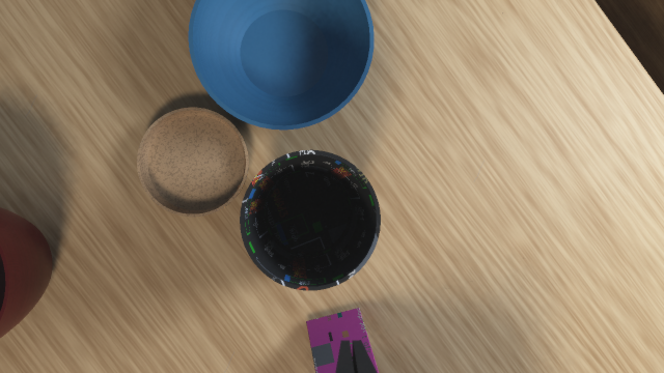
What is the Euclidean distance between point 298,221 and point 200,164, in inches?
3.4
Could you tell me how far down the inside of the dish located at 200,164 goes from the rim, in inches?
0.5
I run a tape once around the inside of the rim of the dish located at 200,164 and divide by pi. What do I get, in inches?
3.1
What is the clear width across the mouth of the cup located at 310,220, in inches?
2.8
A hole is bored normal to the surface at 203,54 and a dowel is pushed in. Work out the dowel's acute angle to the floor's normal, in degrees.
60
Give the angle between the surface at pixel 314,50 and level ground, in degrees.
0
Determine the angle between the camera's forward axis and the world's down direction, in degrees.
4
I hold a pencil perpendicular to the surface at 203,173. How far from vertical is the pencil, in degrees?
0
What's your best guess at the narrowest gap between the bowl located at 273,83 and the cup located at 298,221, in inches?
1.0
